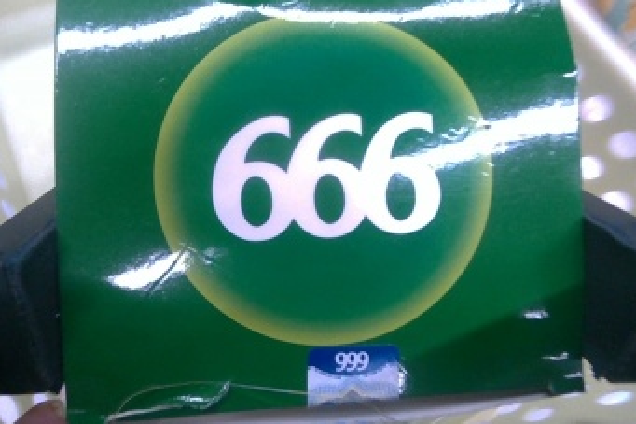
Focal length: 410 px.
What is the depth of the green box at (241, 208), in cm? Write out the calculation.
Physical size ≈ 8.8 cm
Opposite edges: (58, 213), (578, 200)
Size in the image = √((578 - 58)² + (213 - 200)²) = 520 px
Depth = focal length · physical size / size in the image = 410 · 8.8 / 520 = 6.9 cm
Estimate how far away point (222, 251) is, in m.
0.067
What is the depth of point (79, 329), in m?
0.066
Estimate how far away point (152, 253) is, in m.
0.067
